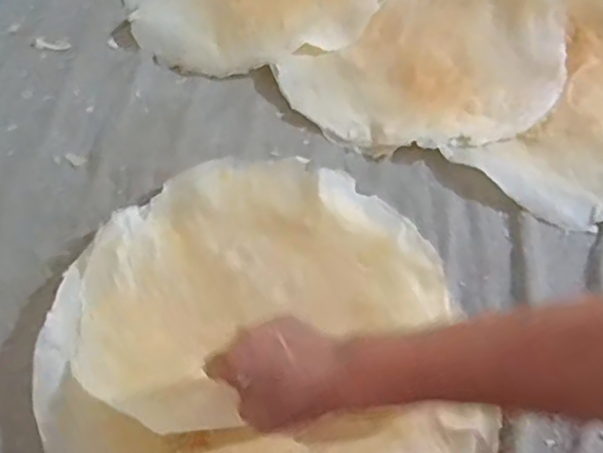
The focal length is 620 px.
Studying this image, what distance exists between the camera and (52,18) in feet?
2.893

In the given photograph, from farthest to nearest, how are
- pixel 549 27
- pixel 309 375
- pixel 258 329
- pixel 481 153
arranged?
pixel 549 27
pixel 481 153
pixel 258 329
pixel 309 375

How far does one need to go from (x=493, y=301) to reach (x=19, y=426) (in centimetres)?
47.9

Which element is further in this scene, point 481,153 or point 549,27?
point 549,27

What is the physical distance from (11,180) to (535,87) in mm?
644

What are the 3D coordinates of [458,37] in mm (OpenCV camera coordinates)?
(202, -246, 831)

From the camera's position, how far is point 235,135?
749 millimetres

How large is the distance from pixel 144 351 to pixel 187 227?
0.147m

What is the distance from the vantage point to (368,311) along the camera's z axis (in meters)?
0.642

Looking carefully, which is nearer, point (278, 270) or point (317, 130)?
point (278, 270)

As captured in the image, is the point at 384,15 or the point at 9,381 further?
the point at 384,15

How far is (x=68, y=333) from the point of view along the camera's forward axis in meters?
0.578

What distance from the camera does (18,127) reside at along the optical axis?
76.0cm

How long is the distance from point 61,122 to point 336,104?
0.347 metres

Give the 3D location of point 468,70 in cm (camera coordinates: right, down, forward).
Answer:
(20.8, -19.7, 80.6)

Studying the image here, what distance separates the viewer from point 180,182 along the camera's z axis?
0.678m

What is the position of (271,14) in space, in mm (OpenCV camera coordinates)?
(-43, -295, 867)

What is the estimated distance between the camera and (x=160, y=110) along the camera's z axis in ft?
2.528

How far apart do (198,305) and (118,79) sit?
1.178ft

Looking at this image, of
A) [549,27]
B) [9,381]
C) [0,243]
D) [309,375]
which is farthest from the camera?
[549,27]

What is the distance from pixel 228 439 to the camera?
0.553 m

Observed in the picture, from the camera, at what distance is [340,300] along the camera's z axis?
64.5 centimetres

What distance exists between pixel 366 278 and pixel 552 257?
20.0cm
